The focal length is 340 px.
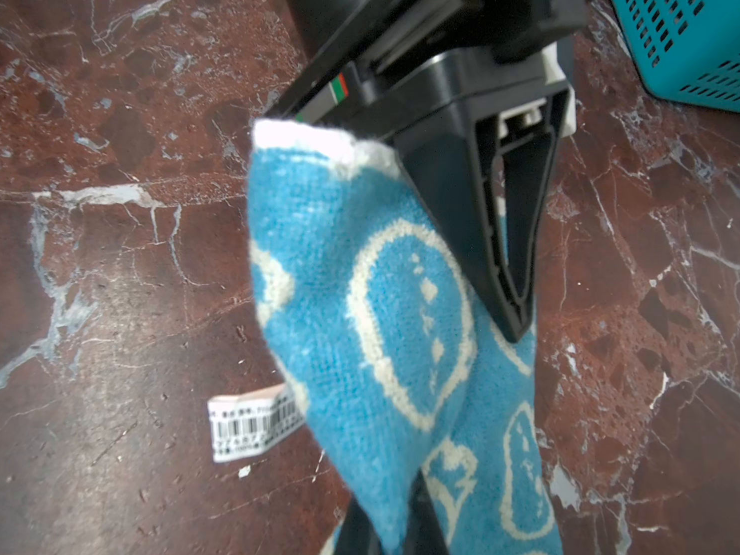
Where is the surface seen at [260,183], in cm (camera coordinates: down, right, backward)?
(-1.6, -2.0, -6.4)

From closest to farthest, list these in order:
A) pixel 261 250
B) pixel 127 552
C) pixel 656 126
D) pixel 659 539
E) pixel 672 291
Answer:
1. pixel 261 250
2. pixel 127 552
3. pixel 659 539
4. pixel 672 291
5. pixel 656 126

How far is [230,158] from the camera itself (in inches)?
7.66

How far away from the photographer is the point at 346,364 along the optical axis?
0.221 ft

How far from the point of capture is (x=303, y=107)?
0.104 meters

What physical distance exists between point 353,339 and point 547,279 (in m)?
0.183

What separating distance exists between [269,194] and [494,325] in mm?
89

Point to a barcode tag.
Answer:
[256,426]

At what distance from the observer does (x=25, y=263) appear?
6.23 inches

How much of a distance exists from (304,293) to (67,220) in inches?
6.62

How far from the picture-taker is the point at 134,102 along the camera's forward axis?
0.638ft

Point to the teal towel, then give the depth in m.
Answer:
[385, 317], 0.075 m

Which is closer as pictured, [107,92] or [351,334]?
[351,334]

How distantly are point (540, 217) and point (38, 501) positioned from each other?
0.209 meters

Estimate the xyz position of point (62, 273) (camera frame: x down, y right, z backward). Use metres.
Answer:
(-0.002, -0.139, -0.160)

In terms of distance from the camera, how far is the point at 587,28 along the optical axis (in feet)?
1.017

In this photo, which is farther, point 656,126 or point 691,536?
point 656,126

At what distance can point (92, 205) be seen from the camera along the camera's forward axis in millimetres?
172

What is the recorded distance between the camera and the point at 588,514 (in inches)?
6.62
